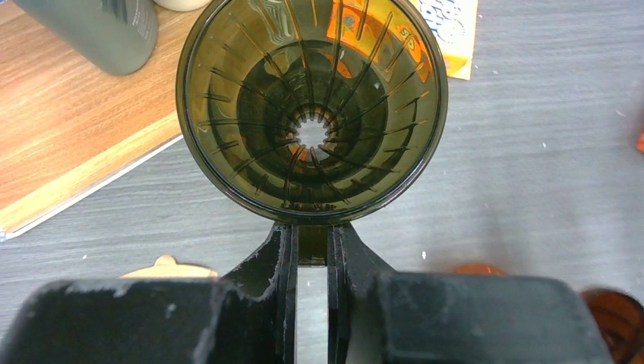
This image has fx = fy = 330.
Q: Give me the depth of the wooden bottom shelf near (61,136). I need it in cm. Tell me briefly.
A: The camera is 29.4 cm from the wooden bottom shelf near (61,136).
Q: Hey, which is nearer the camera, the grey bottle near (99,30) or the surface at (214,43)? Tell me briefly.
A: That would be the surface at (214,43).
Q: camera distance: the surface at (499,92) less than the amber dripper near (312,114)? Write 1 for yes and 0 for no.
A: 0
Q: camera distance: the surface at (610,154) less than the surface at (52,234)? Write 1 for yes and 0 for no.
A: 0
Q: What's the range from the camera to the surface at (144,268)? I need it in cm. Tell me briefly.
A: Somewhere near 29.7 cm.
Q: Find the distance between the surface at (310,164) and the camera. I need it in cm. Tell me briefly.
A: The depth is 20.0 cm.
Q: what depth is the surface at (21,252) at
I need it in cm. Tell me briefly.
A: I'd estimate 29.2 cm.
